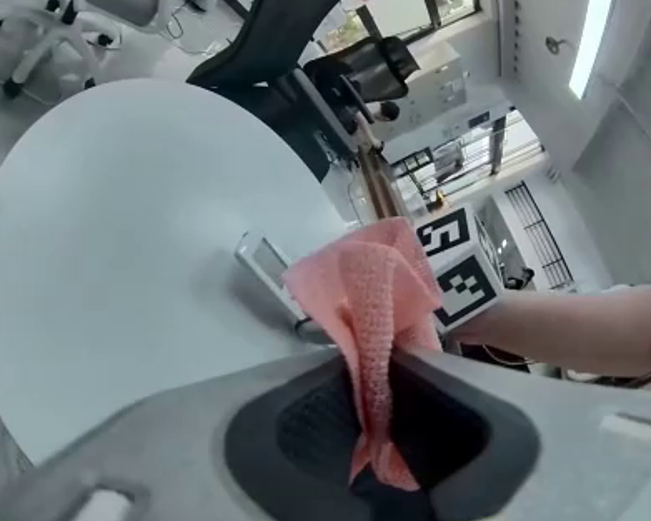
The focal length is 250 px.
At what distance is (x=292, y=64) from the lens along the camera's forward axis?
0.810 meters

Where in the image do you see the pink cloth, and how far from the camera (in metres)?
[378, 305], 0.097 metres

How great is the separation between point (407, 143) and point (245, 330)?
4.117m

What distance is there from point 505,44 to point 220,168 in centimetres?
406.7

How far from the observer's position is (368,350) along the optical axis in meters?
0.098

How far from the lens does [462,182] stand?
13.256ft

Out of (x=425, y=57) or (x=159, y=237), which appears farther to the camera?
(x=425, y=57)

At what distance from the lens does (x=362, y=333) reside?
0.323 feet

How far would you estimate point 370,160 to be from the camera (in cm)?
340.1

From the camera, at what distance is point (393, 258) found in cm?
9.9

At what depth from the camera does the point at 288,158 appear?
393 mm

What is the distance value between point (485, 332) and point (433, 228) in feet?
0.400

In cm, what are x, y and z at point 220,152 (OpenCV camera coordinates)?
(-12.4, -12.0, 27.0)

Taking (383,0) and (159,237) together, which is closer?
(159,237)

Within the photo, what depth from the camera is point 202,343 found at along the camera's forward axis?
0.192m

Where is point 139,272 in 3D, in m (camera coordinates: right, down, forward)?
(-0.136, 0.011, 0.170)

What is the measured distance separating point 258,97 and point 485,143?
437.0 centimetres

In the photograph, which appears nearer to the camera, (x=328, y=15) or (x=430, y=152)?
(x=328, y=15)
